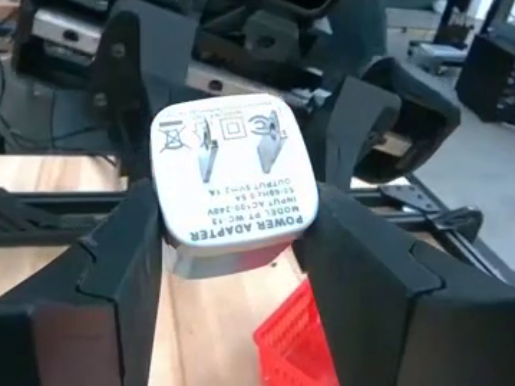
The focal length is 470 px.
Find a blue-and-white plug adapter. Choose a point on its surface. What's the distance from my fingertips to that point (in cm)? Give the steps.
Where the fingertips would meet: pixel (243, 209), depth ≈ 10.9 cm
Blue-and-white plug adapter: pixel (233, 172), depth ≈ 9.7 cm
Ahead = object depth - fingertip depth = 9.7 - 10.9 = -1.2 cm
Right of the fingertips ≈ -0.3 cm
Down from the fingertips ≈ -1.0 cm
Total distance = √(ahead² + right² + down²) = √((-1.2)² + (-0.3)² + (-1.0)²) = 1.6 cm
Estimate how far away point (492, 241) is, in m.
2.066
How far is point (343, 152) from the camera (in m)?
0.178
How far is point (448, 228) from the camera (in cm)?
59.0
